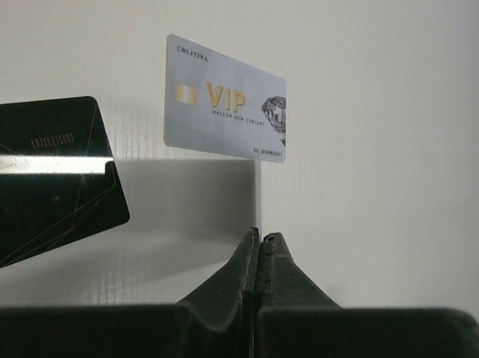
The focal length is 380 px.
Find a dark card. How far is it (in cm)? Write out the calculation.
Position in the image: (41, 185)
Edge pixels: (39, 100), (52, 249)
Size in the image = √((52 - 39)² + (249 - 100)²) = 150 px
Physical size ≈ 5.5 cm
Distance = focal length · physical size / size in the image = 380 · 5.5 / 150 = 13.9 cm
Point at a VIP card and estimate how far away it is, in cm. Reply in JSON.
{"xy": [226, 101], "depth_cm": 20.5}
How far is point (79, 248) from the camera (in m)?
0.15
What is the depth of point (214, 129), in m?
0.20
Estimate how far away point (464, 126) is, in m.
0.54
